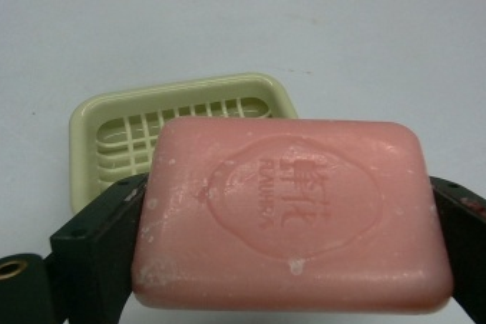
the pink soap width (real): 4.8 centimetres.
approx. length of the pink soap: 7.3 centimetres.
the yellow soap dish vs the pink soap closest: The pink soap.
